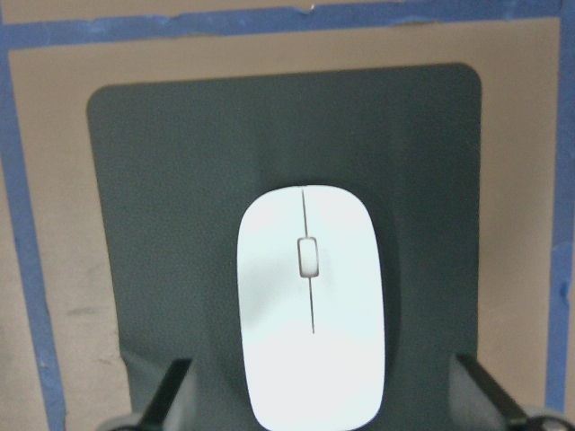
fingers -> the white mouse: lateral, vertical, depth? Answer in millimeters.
4 mm to the left, 26 mm up, 8 mm forward
